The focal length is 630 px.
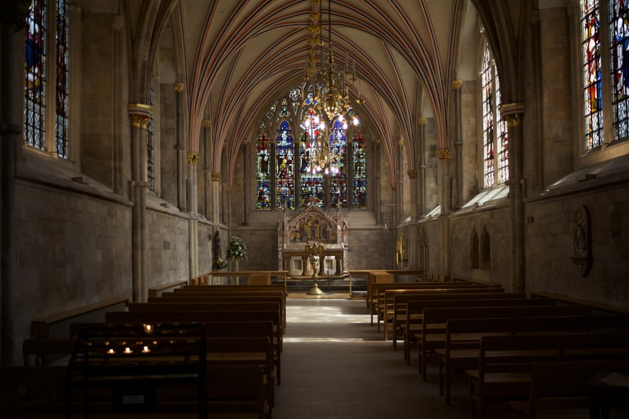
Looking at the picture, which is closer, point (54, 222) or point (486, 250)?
point (54, 222)

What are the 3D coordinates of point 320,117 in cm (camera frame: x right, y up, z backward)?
(16, 248, -1689)

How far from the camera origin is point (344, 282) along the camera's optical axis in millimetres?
28312

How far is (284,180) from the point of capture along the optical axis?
34.5 m

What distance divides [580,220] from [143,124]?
9.46 meters

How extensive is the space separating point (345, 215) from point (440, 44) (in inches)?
585

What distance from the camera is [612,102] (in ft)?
37.3

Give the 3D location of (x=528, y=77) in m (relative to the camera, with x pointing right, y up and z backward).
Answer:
(4.70, 2.91, -13.87)

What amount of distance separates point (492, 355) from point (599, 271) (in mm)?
4251

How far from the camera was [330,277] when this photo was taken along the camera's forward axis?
2583 centimetres

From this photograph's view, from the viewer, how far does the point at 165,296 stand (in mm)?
12211

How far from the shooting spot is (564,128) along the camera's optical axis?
42.7 ft

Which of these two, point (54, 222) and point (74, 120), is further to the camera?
point (74, 120)

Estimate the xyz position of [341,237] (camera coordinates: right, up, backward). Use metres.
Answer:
(1.35, -1.40, -31.88)

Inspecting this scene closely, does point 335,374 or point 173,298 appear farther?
point 173,298

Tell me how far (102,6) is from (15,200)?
689 cm

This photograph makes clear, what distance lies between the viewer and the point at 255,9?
21.8 m

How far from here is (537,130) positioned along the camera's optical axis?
1329cm

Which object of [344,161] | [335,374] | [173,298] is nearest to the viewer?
[335,374]

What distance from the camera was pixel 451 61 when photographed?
65.9ft

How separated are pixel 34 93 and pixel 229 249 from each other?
1744cm

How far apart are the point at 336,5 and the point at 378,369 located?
17.5 metres

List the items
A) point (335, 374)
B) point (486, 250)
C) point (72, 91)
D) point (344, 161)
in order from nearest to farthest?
1. point (335, 374)
2. point (72, 91)
3. point (486, 250)
4. point (344, 161)
